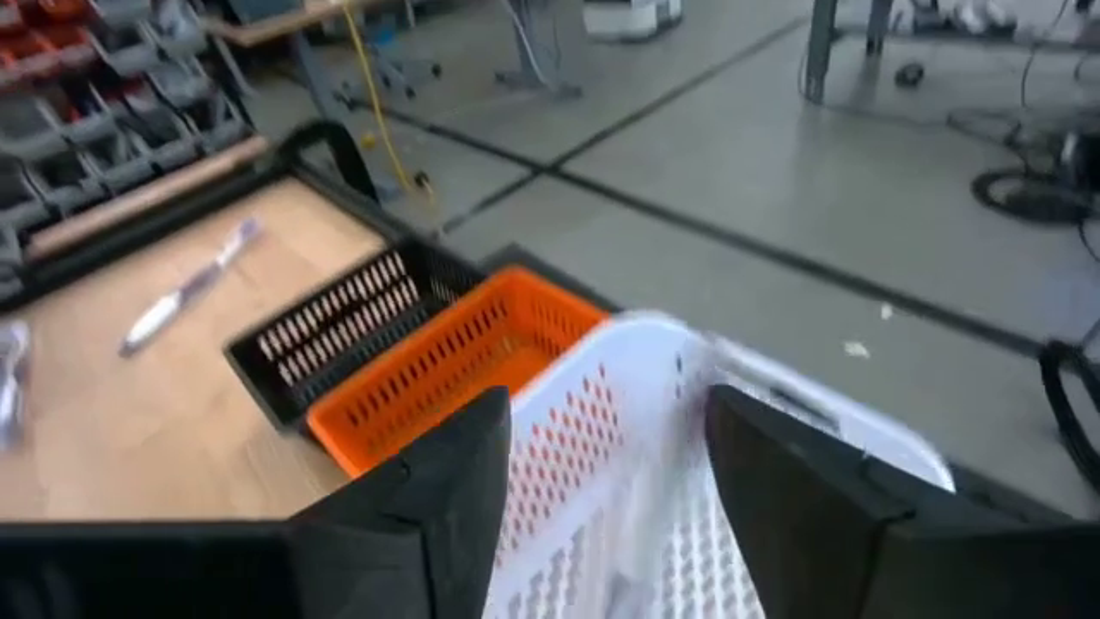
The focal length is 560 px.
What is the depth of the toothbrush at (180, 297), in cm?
53.1
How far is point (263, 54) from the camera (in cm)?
427.3
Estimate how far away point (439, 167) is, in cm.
263.4
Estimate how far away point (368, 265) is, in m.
0.407
